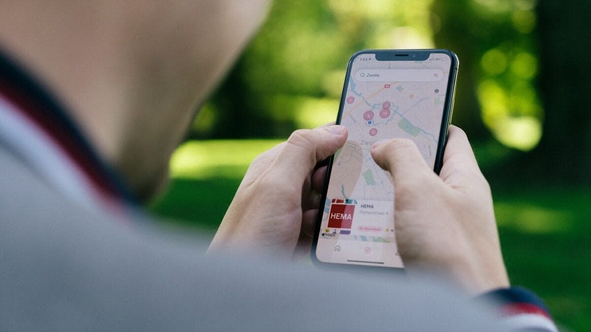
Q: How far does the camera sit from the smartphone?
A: Roughly 71.1 centimeters
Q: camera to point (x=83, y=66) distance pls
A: Roughly 38.9 centimeters
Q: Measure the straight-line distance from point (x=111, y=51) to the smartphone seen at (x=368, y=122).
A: Roughly 33.5 centimeters
